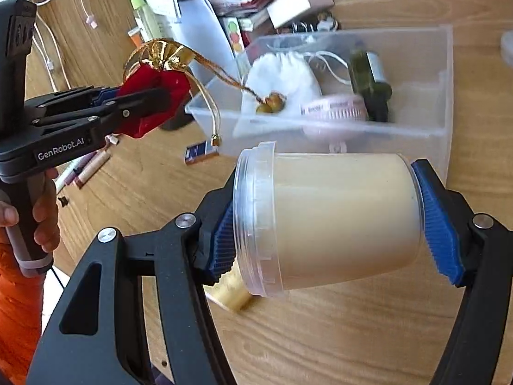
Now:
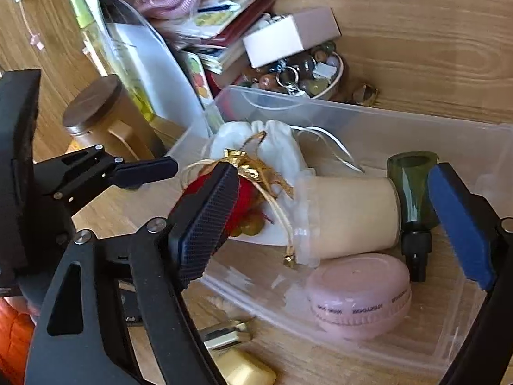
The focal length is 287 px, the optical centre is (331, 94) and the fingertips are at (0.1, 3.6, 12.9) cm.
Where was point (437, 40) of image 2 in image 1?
out of view
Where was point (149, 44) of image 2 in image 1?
[199, 13]
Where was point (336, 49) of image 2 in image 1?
[331, 15]
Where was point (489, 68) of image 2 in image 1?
[439, 13]
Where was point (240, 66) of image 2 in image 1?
[265, 29]
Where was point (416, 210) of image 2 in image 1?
[382, 74]
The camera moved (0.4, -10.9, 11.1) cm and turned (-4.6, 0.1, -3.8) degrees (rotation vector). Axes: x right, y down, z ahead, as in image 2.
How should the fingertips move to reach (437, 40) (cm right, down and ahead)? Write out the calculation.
In image 1: out of view, so can't triangulate
Depth: about 26.8 cm
Right of the camera: about 10.5 cm
Down from the camera: about -5.4 cm
Offset = (right, down, depth) - fingertips = (10.5, -5.4, 26.8) - (0.1, 3.6, 12.9) = (10.4, -9.0, 13.9) cm
Between the fingers? no
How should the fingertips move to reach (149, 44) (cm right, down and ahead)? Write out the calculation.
In image 1: (199, 13)
Lens distortion: too large to triangulate
Depth: about 26.4 cm
Right of the camera: about -19.9 cm
Down from the camera: about -5.4 cm
Offset = (right, down, depth) - fingertips = (-19.9, -5.4, 26.4) - (0.1, 3.6, 12.9) = (-20.0, -9.0, 13.5) cm
Between the fingers? no
